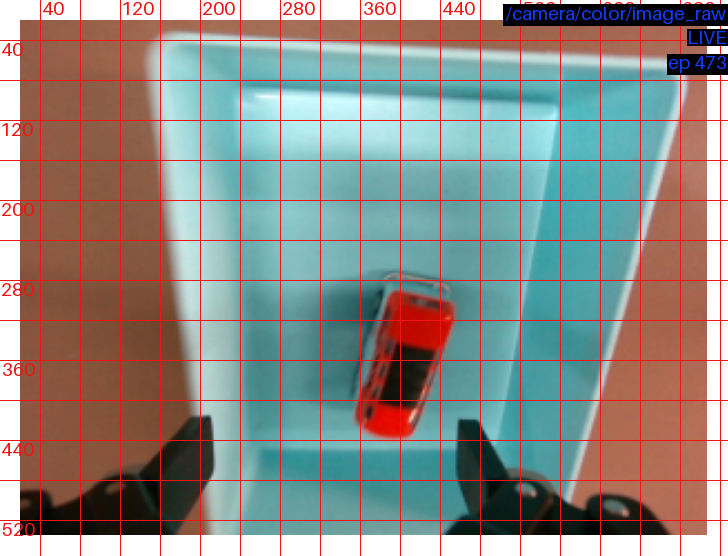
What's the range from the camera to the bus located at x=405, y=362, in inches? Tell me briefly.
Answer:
Looks like 11.3 inches.
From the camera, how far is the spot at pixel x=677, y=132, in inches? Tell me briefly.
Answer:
Maybe 11.7 inches.
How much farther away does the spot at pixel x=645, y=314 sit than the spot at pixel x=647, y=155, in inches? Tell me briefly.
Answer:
By about 5.3 inches.
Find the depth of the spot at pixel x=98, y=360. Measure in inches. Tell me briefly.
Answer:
Around 13.2 inches.
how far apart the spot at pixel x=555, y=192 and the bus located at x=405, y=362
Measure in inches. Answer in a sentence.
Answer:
They're about 6.3 inches apart.
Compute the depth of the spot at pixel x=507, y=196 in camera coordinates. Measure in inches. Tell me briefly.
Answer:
Roughly 12.1 inches from the viewpoint.
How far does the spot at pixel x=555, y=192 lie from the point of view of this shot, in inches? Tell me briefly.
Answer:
Estimated at 11.5 inches.
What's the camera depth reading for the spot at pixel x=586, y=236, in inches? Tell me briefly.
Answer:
Depth: 10.3 inches.
